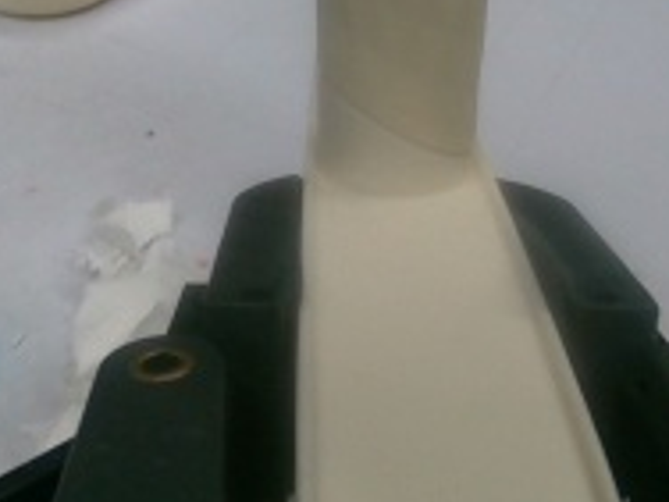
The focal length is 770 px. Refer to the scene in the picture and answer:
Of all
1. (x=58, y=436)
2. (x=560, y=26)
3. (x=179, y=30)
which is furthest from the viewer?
(x=560, y=26)

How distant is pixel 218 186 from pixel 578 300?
0.568 feet

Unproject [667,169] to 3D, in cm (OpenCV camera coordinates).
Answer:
(11.6, -2.9, 26.9)

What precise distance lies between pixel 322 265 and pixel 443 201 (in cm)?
1.9

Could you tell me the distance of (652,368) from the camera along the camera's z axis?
0.243ft

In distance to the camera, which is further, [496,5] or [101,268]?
[496,5]

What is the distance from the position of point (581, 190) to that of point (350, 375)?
19.6 cm

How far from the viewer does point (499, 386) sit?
0.077 meters

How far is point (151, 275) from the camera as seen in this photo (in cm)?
21.1

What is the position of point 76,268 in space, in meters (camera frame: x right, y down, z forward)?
(-0.070, 0.005, 0.211)

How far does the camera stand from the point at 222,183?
241 mm

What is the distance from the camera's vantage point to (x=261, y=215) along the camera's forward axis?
0.322 ft

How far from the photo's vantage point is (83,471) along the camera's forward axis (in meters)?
0.060

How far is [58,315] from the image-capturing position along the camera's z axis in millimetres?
199

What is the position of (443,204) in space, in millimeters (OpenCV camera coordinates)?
(14, -6, 98)

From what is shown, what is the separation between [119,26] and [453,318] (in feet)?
0.841

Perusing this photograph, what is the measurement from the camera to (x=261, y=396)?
8.0 cm

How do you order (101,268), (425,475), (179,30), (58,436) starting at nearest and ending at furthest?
(425,475) < (58,436) < (101,268) < (179,30)

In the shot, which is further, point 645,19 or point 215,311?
point 645,19

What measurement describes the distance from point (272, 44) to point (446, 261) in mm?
230

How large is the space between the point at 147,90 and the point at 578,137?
15.5 cm

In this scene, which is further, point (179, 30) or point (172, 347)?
point (179, 30)

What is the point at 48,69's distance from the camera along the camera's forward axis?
0.904 ft
